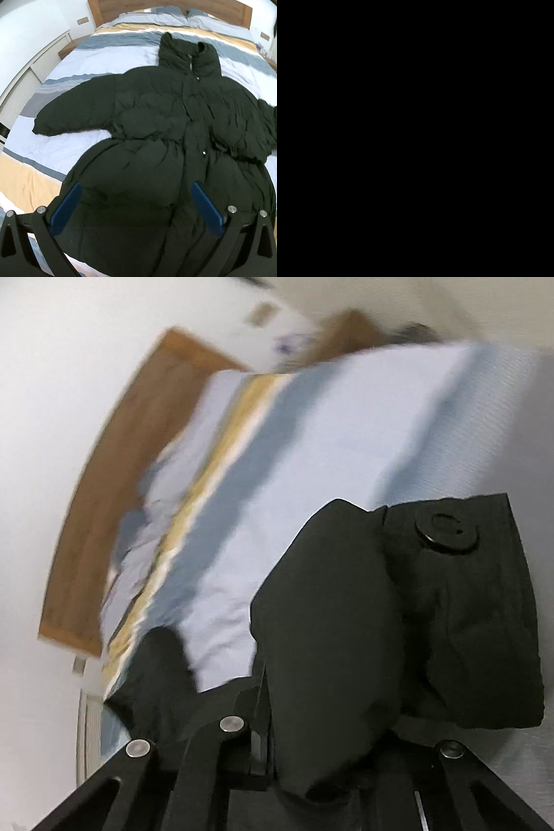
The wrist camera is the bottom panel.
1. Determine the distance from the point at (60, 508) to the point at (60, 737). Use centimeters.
Approximately 139 centimeters.
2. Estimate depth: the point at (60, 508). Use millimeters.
Approximately 1231 millimeters.
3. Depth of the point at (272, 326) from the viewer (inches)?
Approximately 48 inches.
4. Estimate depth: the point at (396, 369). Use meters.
Approximately 0.39 meters.
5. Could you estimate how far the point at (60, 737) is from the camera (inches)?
Approximately 50 inches.
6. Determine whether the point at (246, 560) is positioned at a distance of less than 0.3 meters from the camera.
No.
